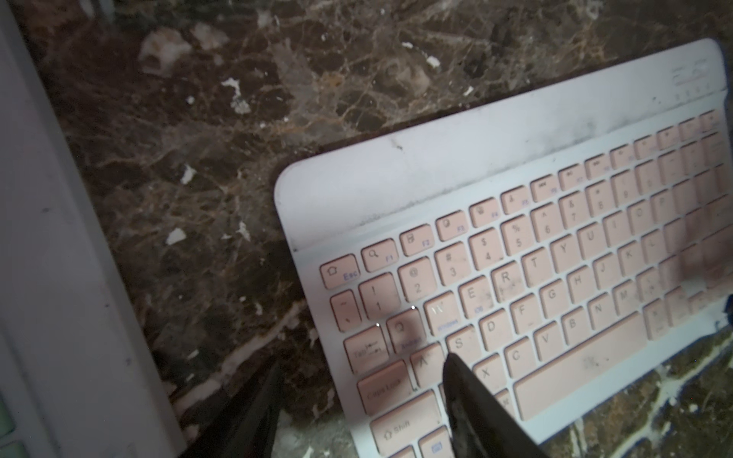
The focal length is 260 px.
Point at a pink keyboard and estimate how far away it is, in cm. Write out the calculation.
Location: (551, 291)
Endpoints: (505, 188), (584, 384)
Apparent span = √((584 - 505)² + (384 - 188)²) = 211 px
Real span ≈ 10.4 cm
Distance from the camera = focal length × real span / apparent span = 260 × 10.4 / 211 = 12.8 cm
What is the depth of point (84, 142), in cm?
8.1
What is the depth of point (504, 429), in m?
0.062
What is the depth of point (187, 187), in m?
0.088
